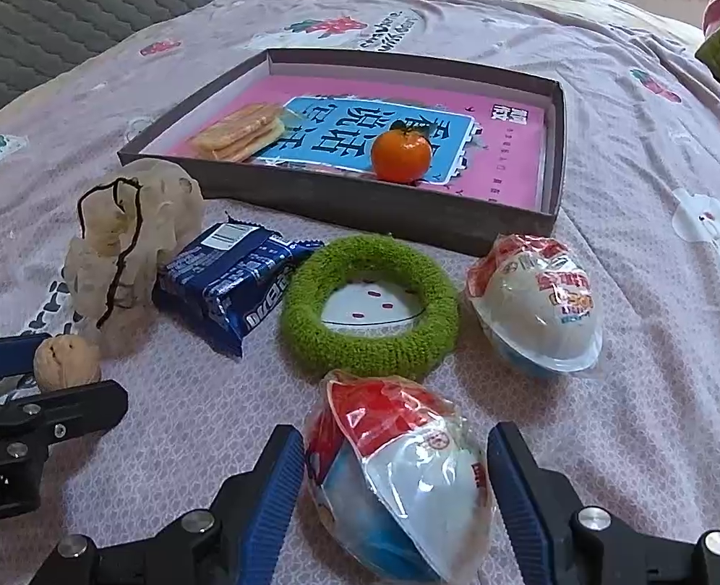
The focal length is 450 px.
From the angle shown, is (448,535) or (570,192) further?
(570,192)

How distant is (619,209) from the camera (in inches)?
10.07

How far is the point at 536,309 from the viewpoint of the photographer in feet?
0.484

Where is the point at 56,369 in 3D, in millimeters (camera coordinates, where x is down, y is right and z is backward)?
(30, -128, -152)

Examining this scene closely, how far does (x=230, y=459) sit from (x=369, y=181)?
6.02 inches

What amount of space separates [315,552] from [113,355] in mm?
129

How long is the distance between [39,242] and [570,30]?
0.754 m

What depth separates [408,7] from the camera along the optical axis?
2.086ft

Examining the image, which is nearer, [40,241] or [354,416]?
[354,416]

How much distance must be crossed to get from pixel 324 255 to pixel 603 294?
141mm

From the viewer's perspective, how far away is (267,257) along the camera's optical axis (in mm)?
192

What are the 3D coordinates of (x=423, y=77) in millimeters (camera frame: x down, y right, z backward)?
(-206, 57, -386)

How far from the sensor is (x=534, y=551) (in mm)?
71

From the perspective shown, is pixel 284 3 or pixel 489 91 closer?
pixel 489 91

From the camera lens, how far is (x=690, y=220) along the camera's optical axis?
0.246 metres

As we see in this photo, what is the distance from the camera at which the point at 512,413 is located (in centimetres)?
16.0

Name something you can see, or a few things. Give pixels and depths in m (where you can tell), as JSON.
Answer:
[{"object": "crinkled blue snack packet", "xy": [231, 285], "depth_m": 0.178}, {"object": "pink printed floor", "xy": [492, 164], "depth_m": 0.291}, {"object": "fuzzy green ring-shaped scrunchie", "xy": [369, 306]}, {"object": "small orange tangerine", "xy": [400, 156], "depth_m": 0.261}]

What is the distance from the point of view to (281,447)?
0.350ft
